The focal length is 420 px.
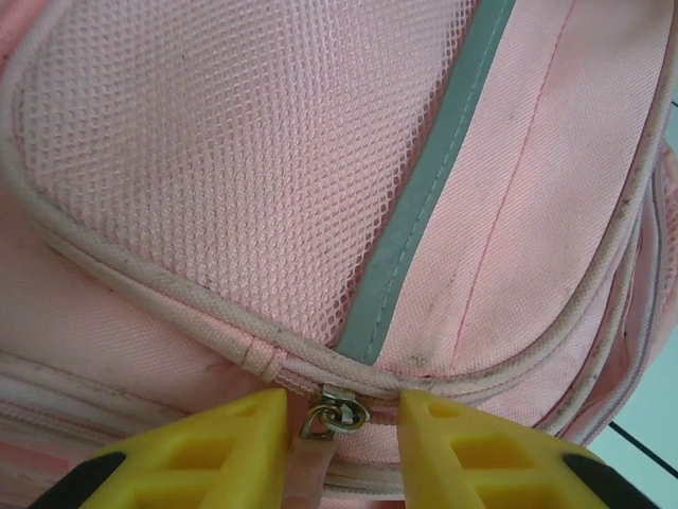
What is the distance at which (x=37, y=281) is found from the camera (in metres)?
0.084

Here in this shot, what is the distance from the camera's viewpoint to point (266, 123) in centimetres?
8.6

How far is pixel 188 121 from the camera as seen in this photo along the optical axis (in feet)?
0.274

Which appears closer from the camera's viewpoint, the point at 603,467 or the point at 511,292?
the point at 603,467

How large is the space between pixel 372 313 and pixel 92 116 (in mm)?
68

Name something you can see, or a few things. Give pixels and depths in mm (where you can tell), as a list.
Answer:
- mesh pocket (233, 159)
- grey reflective strip (424, 191): 95 mm

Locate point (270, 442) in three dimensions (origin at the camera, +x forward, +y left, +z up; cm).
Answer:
(7.4, 1.2, -3.3)

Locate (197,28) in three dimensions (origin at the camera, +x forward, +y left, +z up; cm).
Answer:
(8.7, 2.9, 4.8)

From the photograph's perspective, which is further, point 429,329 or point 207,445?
point 429,329

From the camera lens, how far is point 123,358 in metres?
0.088

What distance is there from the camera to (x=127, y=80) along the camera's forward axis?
83 millimetres

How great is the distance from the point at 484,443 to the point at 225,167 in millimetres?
69

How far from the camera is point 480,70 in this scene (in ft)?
0.351

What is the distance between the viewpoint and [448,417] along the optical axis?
0.078 m

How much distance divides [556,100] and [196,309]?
4.49 inches

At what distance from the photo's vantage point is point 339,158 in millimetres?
91

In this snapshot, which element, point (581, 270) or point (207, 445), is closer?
point (207, 445)
